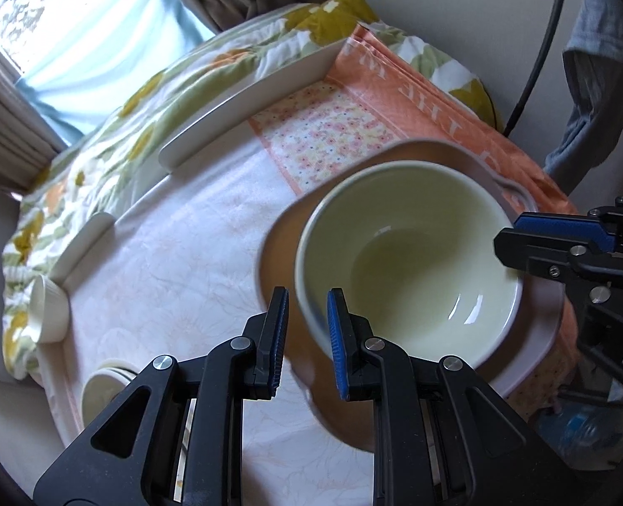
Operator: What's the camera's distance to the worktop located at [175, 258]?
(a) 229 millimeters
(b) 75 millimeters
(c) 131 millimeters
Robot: a
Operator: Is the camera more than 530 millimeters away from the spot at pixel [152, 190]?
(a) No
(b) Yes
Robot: a
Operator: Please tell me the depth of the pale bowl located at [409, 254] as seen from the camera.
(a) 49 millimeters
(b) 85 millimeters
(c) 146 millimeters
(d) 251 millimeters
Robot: c
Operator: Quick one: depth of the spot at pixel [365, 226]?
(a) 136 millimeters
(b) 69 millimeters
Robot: a
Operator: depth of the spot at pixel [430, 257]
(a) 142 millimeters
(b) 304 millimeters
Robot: a
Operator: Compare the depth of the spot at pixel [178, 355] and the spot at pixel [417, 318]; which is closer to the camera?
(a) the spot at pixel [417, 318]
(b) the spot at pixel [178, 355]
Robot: a
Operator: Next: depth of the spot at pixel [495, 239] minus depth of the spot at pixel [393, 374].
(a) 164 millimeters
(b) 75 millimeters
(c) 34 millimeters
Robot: c
